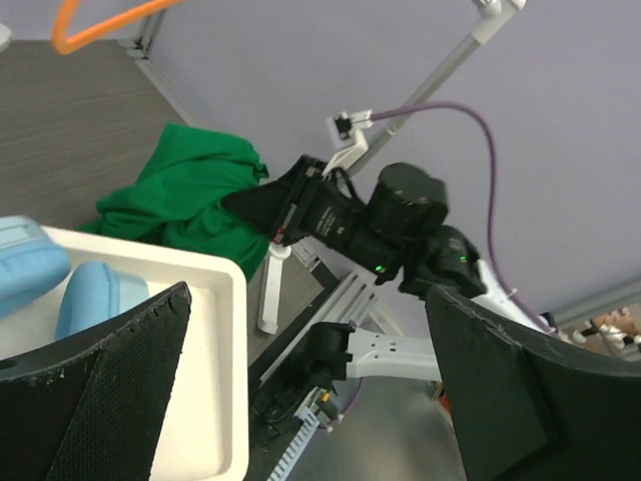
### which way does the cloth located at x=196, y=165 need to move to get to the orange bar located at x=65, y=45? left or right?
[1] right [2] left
2

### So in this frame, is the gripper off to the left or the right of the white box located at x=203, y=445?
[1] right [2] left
1

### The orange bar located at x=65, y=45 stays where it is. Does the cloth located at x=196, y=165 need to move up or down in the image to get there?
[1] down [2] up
2

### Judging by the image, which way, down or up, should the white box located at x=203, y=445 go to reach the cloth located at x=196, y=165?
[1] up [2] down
1

